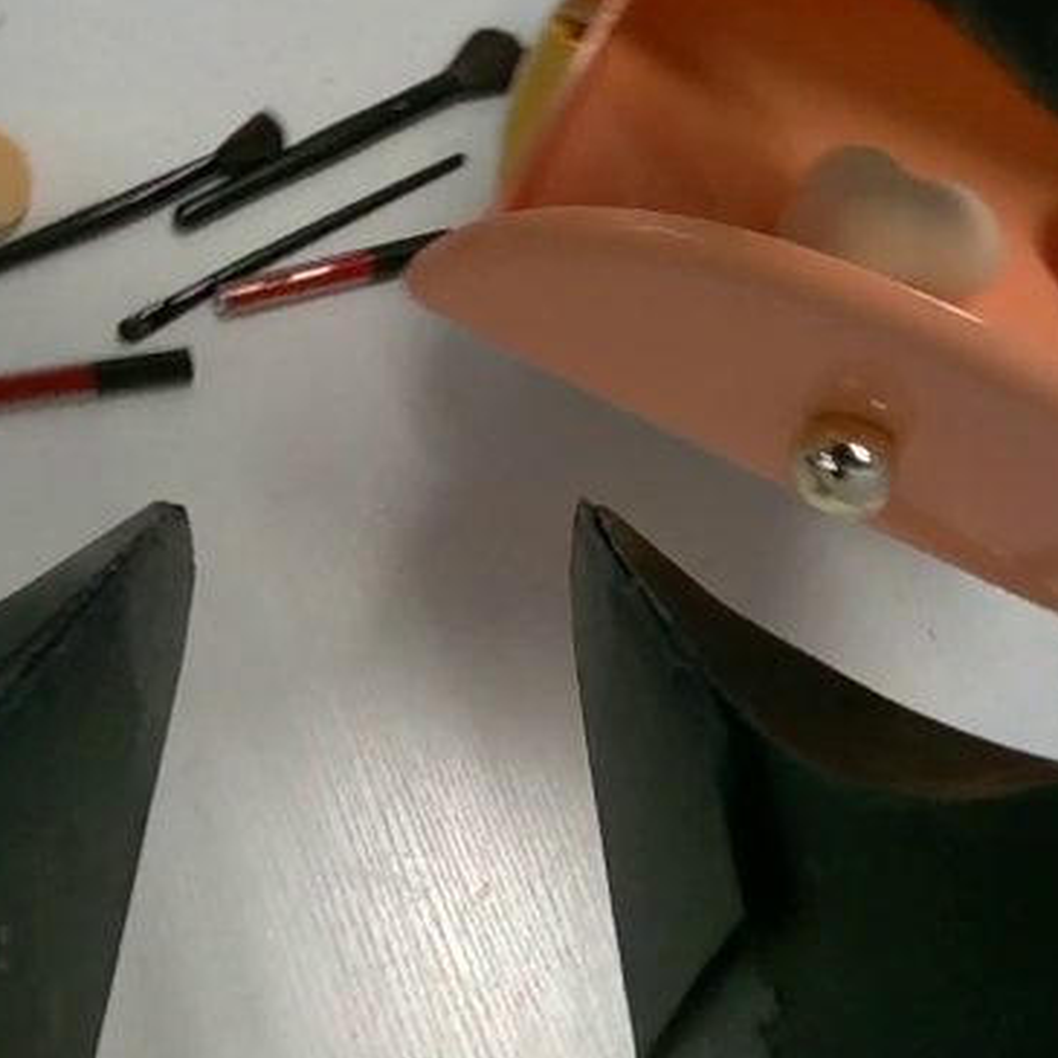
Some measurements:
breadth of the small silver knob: 2 centimeters.
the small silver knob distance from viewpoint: 24 centimeters.
